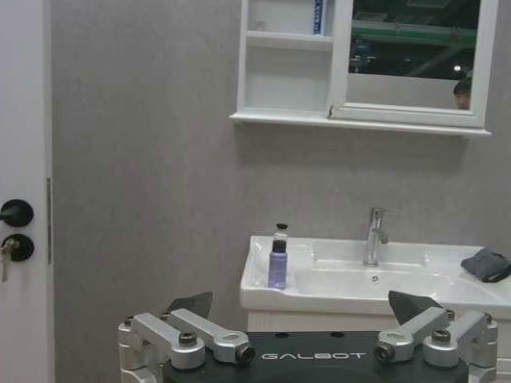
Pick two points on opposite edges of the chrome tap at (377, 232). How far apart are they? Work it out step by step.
Actual size ≈ 18.6 cm
Endpoints: (374, 265), (381, 208)
Size in the image = √((381 - 374)² + (265 - 208)²) = 57 px
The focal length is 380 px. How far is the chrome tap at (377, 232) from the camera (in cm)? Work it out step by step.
Distance = focal length · actual size / size in the image = 380 · 18.6 / 57 = 124.0 cm
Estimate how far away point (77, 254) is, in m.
1.244
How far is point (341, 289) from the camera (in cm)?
114.4
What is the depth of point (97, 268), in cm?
125.2
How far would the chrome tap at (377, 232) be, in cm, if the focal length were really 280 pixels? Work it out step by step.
Distance = focal length · actual size / size in the image = 280 · 18.6 / 57 = 91.4 cm
